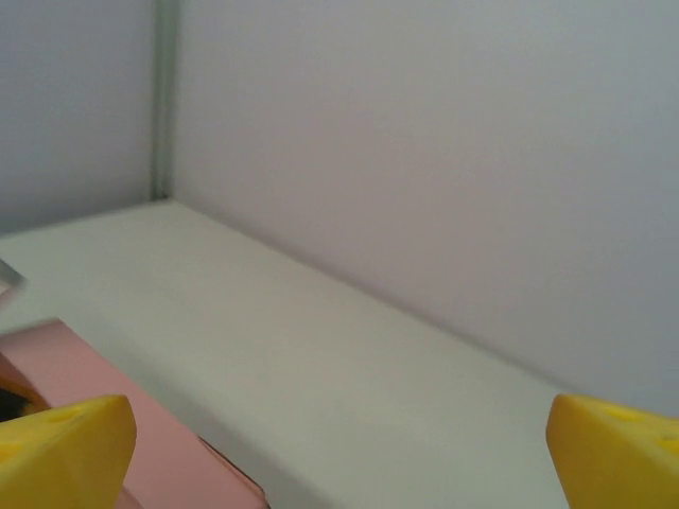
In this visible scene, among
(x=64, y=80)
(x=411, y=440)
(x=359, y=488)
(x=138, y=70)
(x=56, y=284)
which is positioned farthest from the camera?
(x=138, y=70)

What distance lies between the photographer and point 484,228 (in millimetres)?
596

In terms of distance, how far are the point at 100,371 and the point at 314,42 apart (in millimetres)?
576

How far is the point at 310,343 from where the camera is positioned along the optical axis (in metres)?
0.559

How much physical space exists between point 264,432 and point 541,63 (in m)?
0.527

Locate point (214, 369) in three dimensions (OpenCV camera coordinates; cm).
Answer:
(-14.6, 13.3, 47.6)

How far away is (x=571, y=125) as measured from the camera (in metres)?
0.501

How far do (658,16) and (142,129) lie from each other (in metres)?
0.812

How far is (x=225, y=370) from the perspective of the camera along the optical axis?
18.91 inches

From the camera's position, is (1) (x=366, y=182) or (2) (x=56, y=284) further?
(1) (x=366, y=182)

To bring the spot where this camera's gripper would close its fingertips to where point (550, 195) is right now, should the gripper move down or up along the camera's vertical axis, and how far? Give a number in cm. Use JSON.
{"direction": "up", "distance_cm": 11.2}

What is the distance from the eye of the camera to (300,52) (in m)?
0.654

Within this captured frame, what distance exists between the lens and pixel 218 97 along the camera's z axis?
76.9cm

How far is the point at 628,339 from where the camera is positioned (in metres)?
0.545

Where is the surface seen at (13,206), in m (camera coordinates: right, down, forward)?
(-0.537, -0.078, 0.671)

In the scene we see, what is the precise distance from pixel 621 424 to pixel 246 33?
0.768 meters

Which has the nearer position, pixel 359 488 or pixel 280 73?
pixel 359 488

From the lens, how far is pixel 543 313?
59.1 cm

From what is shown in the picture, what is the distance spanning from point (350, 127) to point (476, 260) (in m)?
0.282

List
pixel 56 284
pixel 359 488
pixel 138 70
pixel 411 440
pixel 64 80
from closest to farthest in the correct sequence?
pixel 359 488, pixel 411 440, pixel 56 284, pixel 64 80, pixel 138 70

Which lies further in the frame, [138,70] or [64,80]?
[138,70]

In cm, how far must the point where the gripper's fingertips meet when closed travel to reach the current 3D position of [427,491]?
37.4

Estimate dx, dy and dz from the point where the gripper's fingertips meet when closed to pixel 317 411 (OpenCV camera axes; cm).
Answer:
(-2.7, 13.9, 36.4)

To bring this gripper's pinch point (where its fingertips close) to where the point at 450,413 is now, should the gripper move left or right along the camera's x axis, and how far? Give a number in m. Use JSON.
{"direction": "right", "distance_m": 0.132}

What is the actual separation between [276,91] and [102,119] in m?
0.321

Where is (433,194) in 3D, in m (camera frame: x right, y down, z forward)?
(0.137, -0.089, 0.619)

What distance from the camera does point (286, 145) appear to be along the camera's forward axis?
72.6 cm
